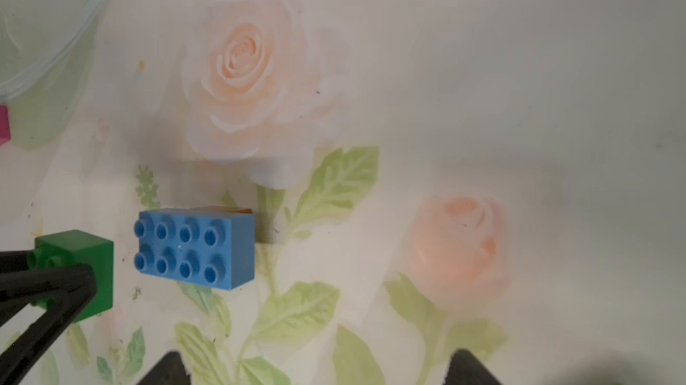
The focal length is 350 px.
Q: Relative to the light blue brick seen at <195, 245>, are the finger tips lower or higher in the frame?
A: lower
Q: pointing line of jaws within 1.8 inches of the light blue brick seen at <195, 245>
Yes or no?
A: no
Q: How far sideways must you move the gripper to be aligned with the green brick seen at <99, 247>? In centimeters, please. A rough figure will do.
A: 11 centimeters left
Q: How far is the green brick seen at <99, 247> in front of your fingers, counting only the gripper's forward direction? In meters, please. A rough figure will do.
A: approximately 0.07 meters
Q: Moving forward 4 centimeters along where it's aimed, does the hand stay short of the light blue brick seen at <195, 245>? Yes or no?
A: yes
